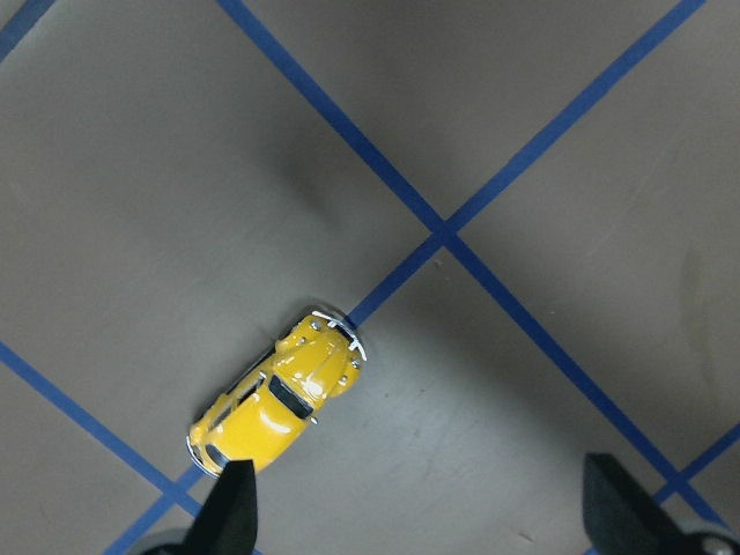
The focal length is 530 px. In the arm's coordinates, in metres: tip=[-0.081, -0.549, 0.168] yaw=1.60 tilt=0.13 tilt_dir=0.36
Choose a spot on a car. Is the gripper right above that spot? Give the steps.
Car: at (260, 415)
Where the gripper would land: (381, 310)
Error right in the picture ≈ -0.069 m
Error up in the picture ≈ -0.046 m
Picture right, in the arm's axes = (cos(yaw), sin(yaw)) = (cos(1.60), sin(1.60)) = (-0.029, 1.000)
Picture up, in the arm's axes = (-sin(yaw), cos(yaw)) = (-1.000, -0.029)
Move = error right × picture right + error up × picture up = -0.069 × (-0.029, 1.000) + (-0.046) × (-1.000, -0.029) = (0.048, -0.068) m
New position = tip + move = (-0.081, -0.549) + (0.048, -0.068) = (-0.033, -0.617) m
Length of the move = √(0.048² + (-0.068)²) = 0.083 m
Lined up (within 0.02 m)? 0.083 ≥ 0.02, so no
